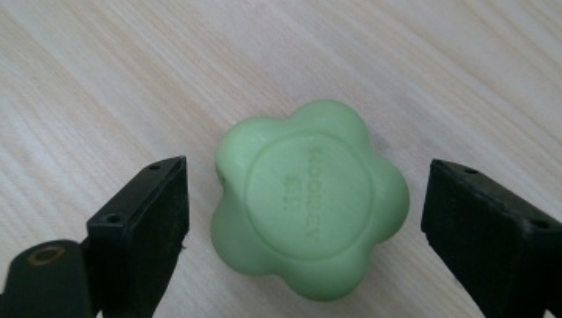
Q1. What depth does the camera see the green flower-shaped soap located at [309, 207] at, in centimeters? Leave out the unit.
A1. 10.4

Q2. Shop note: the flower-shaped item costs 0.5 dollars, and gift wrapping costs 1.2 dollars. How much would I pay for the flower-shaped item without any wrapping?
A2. 0.5 dollars

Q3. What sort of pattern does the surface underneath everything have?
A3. It has a pale, streaky wood-grain pattern.

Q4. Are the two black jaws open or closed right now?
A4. Open

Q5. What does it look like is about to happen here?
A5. The gripper seems to be lining up to pick up the green flower-shaped item.

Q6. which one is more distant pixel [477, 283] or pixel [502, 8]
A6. pixel [502, 8]

